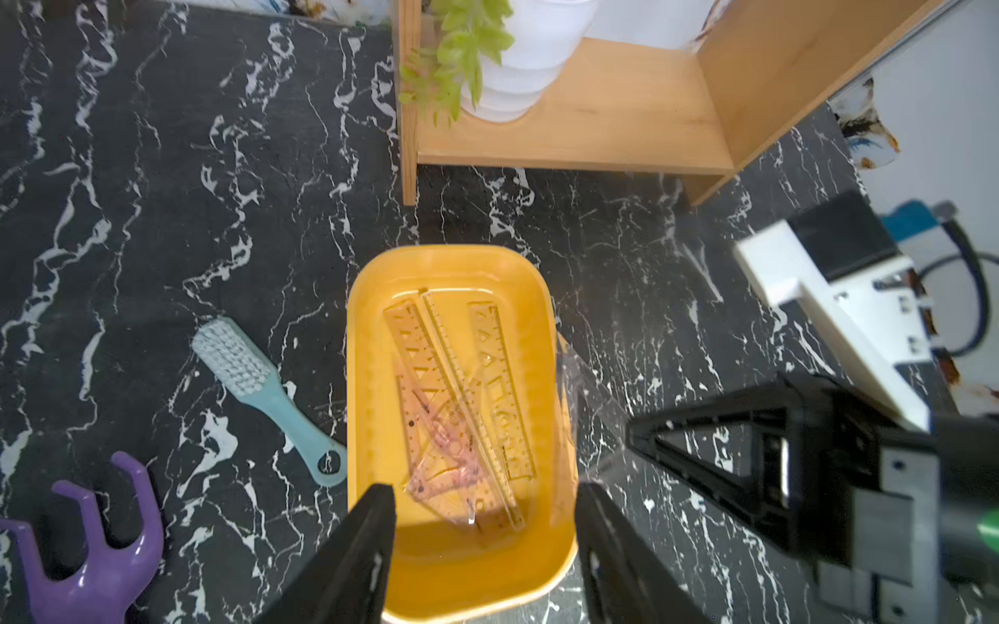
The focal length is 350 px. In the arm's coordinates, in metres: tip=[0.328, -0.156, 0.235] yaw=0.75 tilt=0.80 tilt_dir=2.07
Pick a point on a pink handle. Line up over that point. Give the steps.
Pink handle: pixel (102, 557)
Where the gripper would land: (423, 447)
Offset right in the image: about -0.211 m
Offset up in the image: about -0.062 m
Image right, in the arm's axes = (cos(yaw), sin(yaw)) = (cos(0.75), sin(0.75)) = (0.732, 0.682)
Image up, in the arm's axes = (-sin(yaw), cos(yaw)) = (-0.682, 0.732)
Move = offset right * image right + offset up * image up = -0.211 * (0.732, 0.682) + (-0.062) * (-0.682, 0.732) = (-0.112, -0.189) m
Goal = tip + move = (0.328, -0.156) + (-0.112, -0.189) = (0.216, -0.345) m
Length of the move = sqrt((-0.112)^2 + (-0.189)^2) = 0.220 m
Lined up to begin with (within 0.02 m)? 0.220 >= 0.02, so no
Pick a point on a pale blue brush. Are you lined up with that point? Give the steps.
Pale blue brush: pixel (258, 388)
Where the gripper would land: (423, 447)
Offset right in the image: about -0.132 m
Offset up in the image: about 0.044 m
Image right, in the arm's axes = (cos(yaw), sin(yaw)) = (cos(0.75), sin(0.75)) = (0.732, 0.682)
Image up, in the arm's axes = (-sin(yaw), cos(yaw)) = (-0.682, 0.732)
Move = offset right * image right + offset up * image up = -0.132 * (0.732, 0.682) + 0.044 * (-0.682, 0.732) = (-0.127, -0.058) m
Goal = tip + move = (0.328, -0.156) + (-0.127, -0.058) = (0.201, -0.214) m
Length of the move = sqrt((-0.127)^2 + (-0.058)^2) = 0.140 m
Lined up (within 0.02 m)? 0.140 >= 0.02, so no
